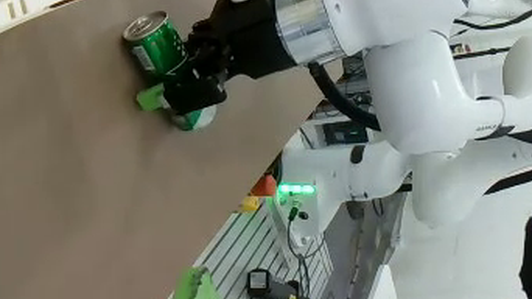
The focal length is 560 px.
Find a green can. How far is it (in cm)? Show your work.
Pixel: (153, 39)
Endpoints: (135, 56), (177, 31)
Span in pixels = sqrt((177 - 135)^2 + (56 - 31)^2) = 49 px
Actual span: about 5.1 cm
Distance = focal length * actual span / span in pixels = 560 * 5.1 / 49 = 58.3 cm
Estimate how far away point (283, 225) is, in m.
1.142
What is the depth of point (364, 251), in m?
4.214
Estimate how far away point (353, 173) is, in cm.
111.4
